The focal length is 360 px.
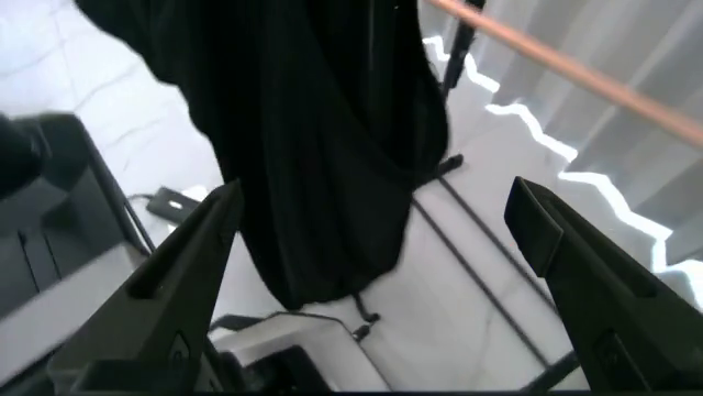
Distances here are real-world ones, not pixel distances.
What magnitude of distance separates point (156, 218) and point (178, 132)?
0.379 metres

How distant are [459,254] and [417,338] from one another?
0.997 ft

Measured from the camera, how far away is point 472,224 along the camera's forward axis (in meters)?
1.218

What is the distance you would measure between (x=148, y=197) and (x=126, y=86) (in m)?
0.618

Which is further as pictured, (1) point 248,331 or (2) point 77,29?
(2) point 77,29

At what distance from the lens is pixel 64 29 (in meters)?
1.757

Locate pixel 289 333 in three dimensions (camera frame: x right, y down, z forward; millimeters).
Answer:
(-134, 305, 794)

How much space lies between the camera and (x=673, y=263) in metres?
1.136

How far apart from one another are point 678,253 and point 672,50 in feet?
2.082

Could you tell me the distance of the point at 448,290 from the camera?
1109mm

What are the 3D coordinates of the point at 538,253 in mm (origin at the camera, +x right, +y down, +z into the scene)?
(81, 24, 152)

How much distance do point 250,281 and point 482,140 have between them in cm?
100.7

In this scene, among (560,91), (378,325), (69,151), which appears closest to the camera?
(69,151)

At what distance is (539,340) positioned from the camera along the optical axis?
1.030m

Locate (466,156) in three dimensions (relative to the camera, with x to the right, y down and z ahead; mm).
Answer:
(448, -157, 1364)

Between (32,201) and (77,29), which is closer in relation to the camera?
(32,201)

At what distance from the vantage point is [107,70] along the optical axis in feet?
5.209

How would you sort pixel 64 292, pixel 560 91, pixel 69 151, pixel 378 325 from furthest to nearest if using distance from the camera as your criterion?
pixel 560 91 → pixel 378 325 → pixel 69 151 → pixel 64 292

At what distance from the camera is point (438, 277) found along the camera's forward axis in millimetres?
1129

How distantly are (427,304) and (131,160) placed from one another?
1194mm

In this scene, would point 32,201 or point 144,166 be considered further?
point 144,166

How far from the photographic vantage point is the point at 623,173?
48.69 inches

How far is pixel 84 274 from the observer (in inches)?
12.09
